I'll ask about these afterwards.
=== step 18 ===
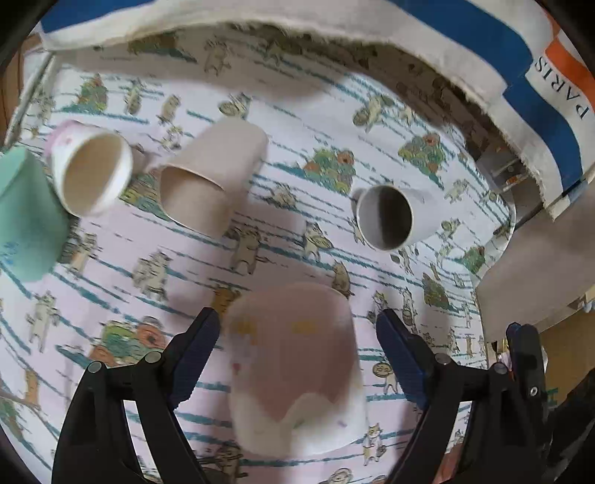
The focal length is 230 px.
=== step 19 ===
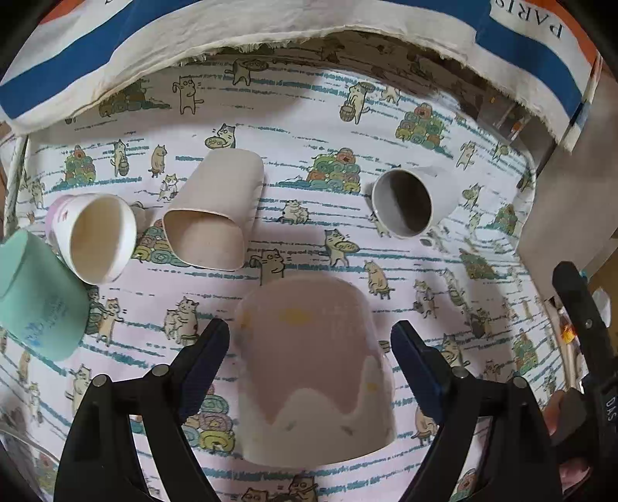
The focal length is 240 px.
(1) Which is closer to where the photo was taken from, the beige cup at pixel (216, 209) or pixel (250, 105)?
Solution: The beige cup at pixel (216, 209) is closest.
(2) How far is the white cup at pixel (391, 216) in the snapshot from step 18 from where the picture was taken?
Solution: Its depth is about 30.6cm.
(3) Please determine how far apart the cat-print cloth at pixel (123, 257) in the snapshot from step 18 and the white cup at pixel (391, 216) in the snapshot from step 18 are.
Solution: They're about 32.4cm apart.
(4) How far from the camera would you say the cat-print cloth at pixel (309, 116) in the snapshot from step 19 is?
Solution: About 23.9cm.
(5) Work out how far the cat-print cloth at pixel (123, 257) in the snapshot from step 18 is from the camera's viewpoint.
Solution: It's 15.0cm away.
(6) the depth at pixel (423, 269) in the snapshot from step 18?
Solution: Around 33.3cm.
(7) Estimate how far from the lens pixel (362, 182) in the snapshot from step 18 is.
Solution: Approximately 30.9cm.
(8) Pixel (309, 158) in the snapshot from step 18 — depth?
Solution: Estimated at 28.6cm.
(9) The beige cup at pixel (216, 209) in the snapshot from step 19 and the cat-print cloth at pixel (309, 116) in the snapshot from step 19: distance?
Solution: They're about 16.9cm apart.
